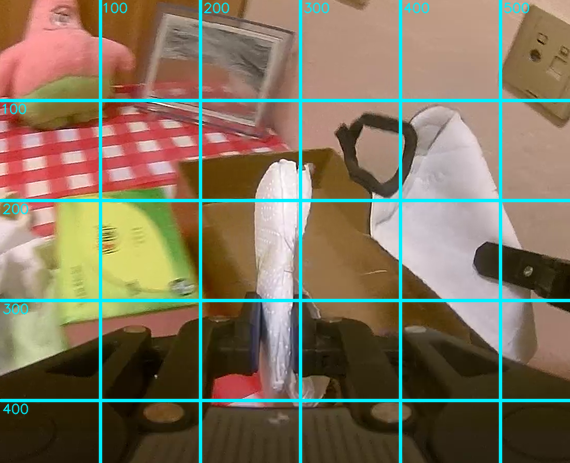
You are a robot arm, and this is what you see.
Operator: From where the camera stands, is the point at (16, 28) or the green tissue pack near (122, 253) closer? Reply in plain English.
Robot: Looking at the point at (16, 28) and the green tissue pack near (122, 253), the camera sits closer to the green tissue pack near (122, 253).
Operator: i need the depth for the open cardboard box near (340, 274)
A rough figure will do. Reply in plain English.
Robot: In camera coordinates, the open cardboard box near (340, 274) has a depth of 17 inches.
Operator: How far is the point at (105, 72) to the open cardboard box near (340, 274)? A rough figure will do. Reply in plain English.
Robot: The distance of the point at (105, 72) from the open cardboard box near (340, 274) is about 17 inches.
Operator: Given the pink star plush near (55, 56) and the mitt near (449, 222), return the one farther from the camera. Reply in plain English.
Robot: Depth comparison of the pink star plush near (55, 56) and the mitt near (449, 222): the farther is the pink star plush.
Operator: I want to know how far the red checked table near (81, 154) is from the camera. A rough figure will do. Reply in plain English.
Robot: In camera coordinates, the red checked table near (81, 154) has a depth of 18 inches.
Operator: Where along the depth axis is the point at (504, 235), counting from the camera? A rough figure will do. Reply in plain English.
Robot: The z-distance from the camera to the point at (504, 235) is 8 inches.
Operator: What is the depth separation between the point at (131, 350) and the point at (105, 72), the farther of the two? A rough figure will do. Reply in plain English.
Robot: Along the optical axis, the point at (105, 72) is offset behind the point at (131, 350) by 17 inches.
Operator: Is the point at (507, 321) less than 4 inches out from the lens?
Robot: no
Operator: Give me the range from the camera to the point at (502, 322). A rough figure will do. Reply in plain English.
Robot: The range from the camera to the point at (502, 322) is 7 inches.
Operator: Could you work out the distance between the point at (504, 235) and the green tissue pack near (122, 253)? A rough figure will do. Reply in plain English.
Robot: Going straight from the point at (504, 235) to the green tissue pack near (122, 253) covers 10 inches.
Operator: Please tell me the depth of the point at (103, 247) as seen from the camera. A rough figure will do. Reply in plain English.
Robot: The point at (103, 247) sits 10 inches from the camera.
